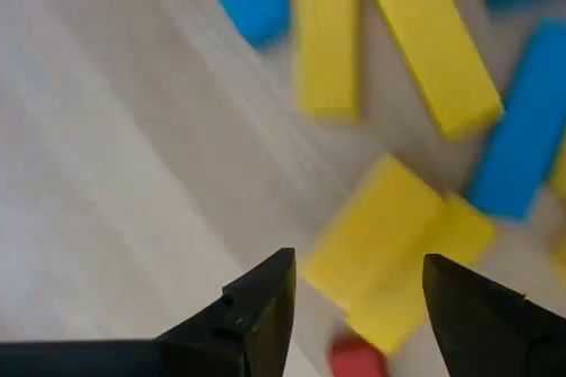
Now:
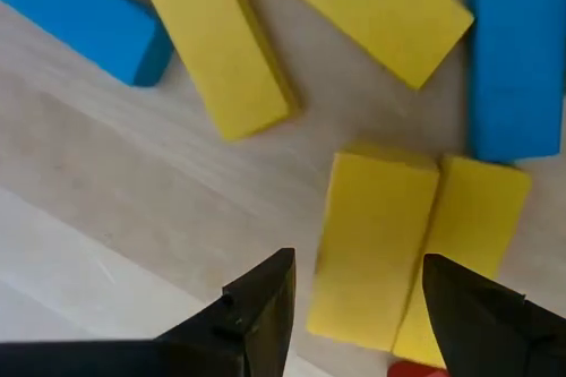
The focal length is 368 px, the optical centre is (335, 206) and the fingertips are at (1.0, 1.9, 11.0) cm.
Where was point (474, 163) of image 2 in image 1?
[464, 204]
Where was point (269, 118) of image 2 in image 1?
[335, 105]
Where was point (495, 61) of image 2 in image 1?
[505, 139]
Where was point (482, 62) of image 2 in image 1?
[498, 140]
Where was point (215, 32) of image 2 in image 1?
[327, 32]
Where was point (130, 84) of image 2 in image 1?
[245, 39]
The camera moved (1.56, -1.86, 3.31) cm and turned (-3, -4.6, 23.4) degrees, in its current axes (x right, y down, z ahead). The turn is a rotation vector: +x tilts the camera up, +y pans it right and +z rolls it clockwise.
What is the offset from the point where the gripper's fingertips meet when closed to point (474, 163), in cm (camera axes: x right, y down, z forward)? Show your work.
Match in image 1: (464, 204)
Lens distortion: small
Corrected for the turn = (464, 204) rotated by (3, 4.6, -23.4) degrees = (482, 126)
Disparity in y = 126 - 163 = -37 px
Pixels from centre = 126 - 206 = -80 px
Depth = (focal length * move down - pixels from centre * move ahead) / disparity = (368 * (-1.86) - (-80) * 3.31) / (-37) = (-684.48 - (-264.8)) / (-37) = -419.68 / (-37) = 11.3 cm
Right of the camera = (x - centre x) * depth / focal length = (474 - 335) * 11.3 / 368 = 4.3 cm
Down from the camera = (y - centre y) * depth / focal length = (163 - 206) * 11.3 / 368 = -1.3 cm
From the fingertips = (right, down, depth) - fingertips = (4.3, -1.3, 11.3) - (1.0, 1.9, 11.0) = (3.3, -3.2, 0.3) cm
Would the fingertips close on that exact spot? no
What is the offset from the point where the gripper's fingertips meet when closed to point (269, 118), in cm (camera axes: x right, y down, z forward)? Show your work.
Match in image 1: (335, 105)
Lens distortion: small
Corrected for the turn = (335, 105) rotated by (3, 4.6, -23.4) degrees = (319, 87)
Disparity in x = 319 - 269 = 50 px
Pixels from centre = 319 - 335 = -16 px
Depth = (focal length * move right - pixels from centre * move ahead) / disparity = (368 * 1.56 - (-16) * 3.31) / 50 = (574.08 - (-52.96)) / 50 = 627.04 / 50 = 12.5 cm
Right of the camera = (x - centre x) * depth / focal length = (269 - 335) * 12.5 / 368 = -2.2 cm
Down from the camera = (y - centre y) * depth / focal length = (118 - 206) * 12.5 / 368 = -3.0 cm
From the fingertips = (right, down, depth) - fingertips = (-2.2, -3.0, 12.5) - (1.0, 1.9, 11.0) = (-3.2, -4.9, 1.5) cm
Would the fingertips close on that exact spot? no
